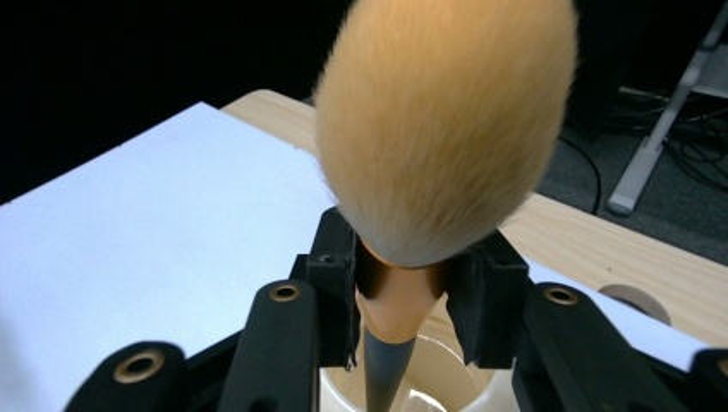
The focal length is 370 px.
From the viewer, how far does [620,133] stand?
133.6 cm

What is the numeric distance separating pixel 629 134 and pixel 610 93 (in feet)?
1.015

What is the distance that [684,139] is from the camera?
1.260 m

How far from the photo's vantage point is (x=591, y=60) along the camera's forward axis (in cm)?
111.0

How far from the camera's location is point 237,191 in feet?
1.244

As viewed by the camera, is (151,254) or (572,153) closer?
(151,254)

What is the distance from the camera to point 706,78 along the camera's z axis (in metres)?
1.043

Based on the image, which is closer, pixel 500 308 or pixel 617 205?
pixel 500 308

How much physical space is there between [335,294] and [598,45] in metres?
1.298

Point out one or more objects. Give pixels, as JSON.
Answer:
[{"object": "bristles", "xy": [438, 136]}]

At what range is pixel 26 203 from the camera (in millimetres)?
403

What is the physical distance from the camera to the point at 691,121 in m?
1.244

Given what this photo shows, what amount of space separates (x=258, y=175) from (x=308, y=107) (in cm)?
17.1

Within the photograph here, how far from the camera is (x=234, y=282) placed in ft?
0.981

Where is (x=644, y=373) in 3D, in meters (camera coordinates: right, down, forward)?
(0.039, 0.023, 0.050)

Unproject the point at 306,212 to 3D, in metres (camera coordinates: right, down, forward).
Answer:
(-0.052, 0.004, 0.346)

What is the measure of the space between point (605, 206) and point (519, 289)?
1.256m

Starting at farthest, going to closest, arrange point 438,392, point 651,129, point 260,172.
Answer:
point 651,129 > point 260,172 > point 438,392
